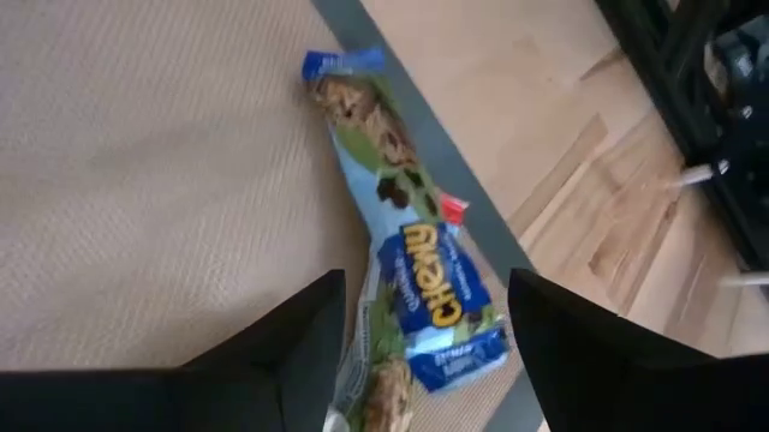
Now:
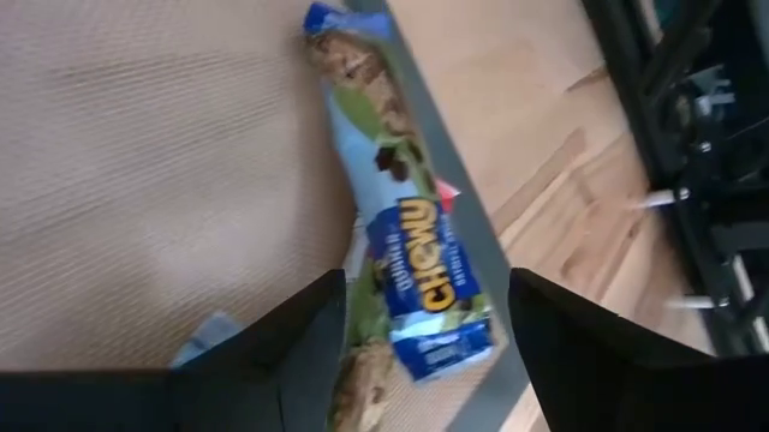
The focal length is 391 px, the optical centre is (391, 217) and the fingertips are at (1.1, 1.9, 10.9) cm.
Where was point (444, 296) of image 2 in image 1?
[452, 311]
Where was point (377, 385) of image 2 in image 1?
[402, 398]
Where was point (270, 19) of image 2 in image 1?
[272, 74]
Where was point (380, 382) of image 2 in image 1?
[403, 394]
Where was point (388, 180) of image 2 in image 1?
[391, 208]
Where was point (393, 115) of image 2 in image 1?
[390, 147]
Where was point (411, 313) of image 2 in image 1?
[421, 330]
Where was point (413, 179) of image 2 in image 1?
[414, 204]
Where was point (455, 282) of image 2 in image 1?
[463, 297]
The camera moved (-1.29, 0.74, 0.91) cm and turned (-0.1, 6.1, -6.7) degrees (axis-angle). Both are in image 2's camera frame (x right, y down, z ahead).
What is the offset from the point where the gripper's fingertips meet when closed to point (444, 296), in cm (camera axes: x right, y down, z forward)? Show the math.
Match in image 1: (452, 311)
Lens distortion: small
With the camera's turn undone = (452, 311) rotated by (0.1, -6.1, 6.7) degrees = (399, 313)
Shift in x = 399 − 444 = -45 px
Pixels from centre = 399 − 391 = 8 px
Depth = (focal length × move right − pixels from centre × move ahead) / shift = (391 × (-1.29) − 8 × 0.91) / (-45) = (-504.39 − 7.28) / (-45) = -511.67 / (-45) = 11.4 cm
Right of the camera = (x − centre x) × depth / focal length = (444 − 391) × 11.4 / 391 = 1.5 cm
Down from the camera = (y − centre y) × depth / focal length = (296 − 217) × 11.4 / 391 = 2.3 cm
From the fingertips = (right, down, depth) − fingertips = (1.5, 2.3, 11.4) − (1.1, 1.9, 10.9) = (0.4, 0.4, 0.5) cm
Is that point where the fingertips would close? yes
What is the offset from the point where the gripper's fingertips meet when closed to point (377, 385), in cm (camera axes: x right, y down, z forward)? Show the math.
Match in image 1: (402, 398)
Lens distortion: small
With the camera's turn undone = (402, 398) rotated by (0.1, -6.1, 6.7) degrees = (339, 396)
Shift in x = 339 − 377 = -38 px
Pixels from centre = 339 − 391 = -52 px
Depth = (focal length × move right − pixels from centre × move ahead) / shift = (391 × (-1.29) − (-52) × 0.91) / (-38) = (-504.39 − (-47.32)) / (-38) = -457.07 / (-38) = 12.0 cm
Right of the camera = (x − centre x) × depth / focal length = (377 − 391) × 12.0 / 391 = -0.4 cm
Down from the camera = (y − centre y) × depth / focal length = (385 − 217) × 12.0 / 391 = 5.2 cm
From the fingertips = (right, down, depth) − fingertips = (-0.4, 5.2, 12.0) − (1.1, 1.9, 10.9) = (-1.5, 3.3, 1.1) cm
Is that point where the fingertips would close? no
